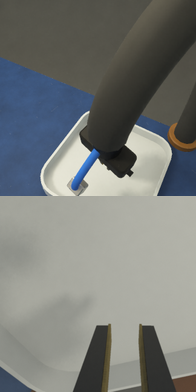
Camera distance of the tray at (123, 279), in centimeters?
18.6

Of the two, the point at (18, 309) and the point at (4, 205), which is closest to the camera?
point at (4, 205)

Along the viewing direction, how far away is the point at (186, 373), in centimeters?
24.6

